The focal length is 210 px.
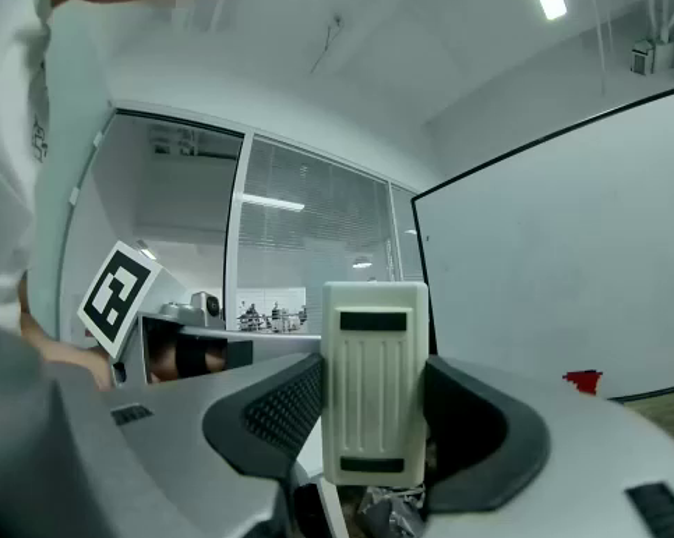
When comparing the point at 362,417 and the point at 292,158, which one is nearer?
the point at 362,417

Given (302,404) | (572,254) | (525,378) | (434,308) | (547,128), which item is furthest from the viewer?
(547,128)

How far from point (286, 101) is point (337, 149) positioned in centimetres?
57.5

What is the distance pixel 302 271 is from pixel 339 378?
126.7 centimetres

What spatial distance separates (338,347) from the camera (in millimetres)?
98

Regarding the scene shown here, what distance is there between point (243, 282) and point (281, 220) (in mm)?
435

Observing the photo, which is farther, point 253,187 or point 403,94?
point 403,94

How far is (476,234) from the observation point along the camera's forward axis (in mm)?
658

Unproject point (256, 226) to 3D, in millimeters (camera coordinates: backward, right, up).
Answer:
(-1218, -479, 243)

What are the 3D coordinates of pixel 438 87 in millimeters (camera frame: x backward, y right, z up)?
(-1825, 1138, 2221)

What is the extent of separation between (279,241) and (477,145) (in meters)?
2.508

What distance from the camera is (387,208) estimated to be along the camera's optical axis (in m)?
1.828

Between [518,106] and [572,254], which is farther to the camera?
[518,106]

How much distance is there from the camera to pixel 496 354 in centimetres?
58.0

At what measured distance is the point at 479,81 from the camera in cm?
162.8

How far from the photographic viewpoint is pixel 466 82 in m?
1.694

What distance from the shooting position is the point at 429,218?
0.838 m

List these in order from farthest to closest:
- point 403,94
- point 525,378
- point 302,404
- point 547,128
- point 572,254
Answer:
point 403,94 → point 547,128 → point 525,378 → point 572,254 → point 302,404

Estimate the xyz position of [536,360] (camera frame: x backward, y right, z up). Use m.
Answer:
(-0.463, 0.618, -0.313)

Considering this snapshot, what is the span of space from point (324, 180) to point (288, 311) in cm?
96.1

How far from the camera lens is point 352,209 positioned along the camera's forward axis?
1.616m

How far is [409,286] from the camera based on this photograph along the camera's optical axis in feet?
0.305

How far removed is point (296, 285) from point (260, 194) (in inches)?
23.53
